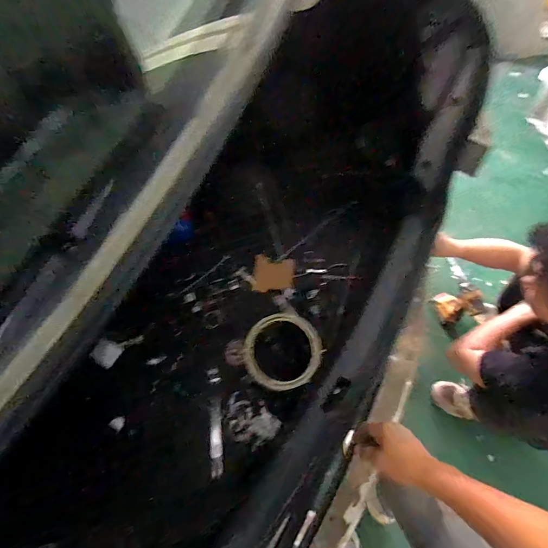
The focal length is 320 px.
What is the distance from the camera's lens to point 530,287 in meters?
0.731

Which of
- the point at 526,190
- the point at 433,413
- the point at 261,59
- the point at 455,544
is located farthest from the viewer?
the point at 526,190

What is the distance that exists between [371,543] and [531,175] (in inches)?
67.45

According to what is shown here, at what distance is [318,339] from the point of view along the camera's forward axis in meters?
0.689

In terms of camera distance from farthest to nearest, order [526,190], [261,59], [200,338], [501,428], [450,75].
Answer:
[526,190]
[501,428]
[200,338]
[450,75]
[261,59]

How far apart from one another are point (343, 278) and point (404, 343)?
0.752 feet

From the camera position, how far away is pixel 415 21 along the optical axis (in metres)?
0.583

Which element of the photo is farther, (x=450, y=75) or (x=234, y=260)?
(x=234, y=260)

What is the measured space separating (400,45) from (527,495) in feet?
4.484

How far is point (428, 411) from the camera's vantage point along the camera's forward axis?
3.968 ft

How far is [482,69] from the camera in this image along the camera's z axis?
1.797 ft

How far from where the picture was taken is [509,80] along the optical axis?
170.2 centimetres

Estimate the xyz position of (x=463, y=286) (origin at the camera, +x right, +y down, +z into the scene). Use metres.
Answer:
(0.655, 0.042, 1.107)

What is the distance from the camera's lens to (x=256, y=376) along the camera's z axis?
0.661 meters

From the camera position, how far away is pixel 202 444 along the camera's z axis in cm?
74.9

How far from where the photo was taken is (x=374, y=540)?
1.027 meters

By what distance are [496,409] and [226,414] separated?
3.050ft

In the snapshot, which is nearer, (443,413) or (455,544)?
(455,544)

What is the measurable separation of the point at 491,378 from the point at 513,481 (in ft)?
1.095

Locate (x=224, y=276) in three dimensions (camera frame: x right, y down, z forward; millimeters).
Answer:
(-144, 9, 932)

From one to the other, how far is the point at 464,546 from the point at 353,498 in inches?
12.00

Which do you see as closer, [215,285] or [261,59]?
[261,59]

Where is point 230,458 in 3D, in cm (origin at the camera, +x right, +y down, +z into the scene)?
(-10.1, 42.6, 74.1)
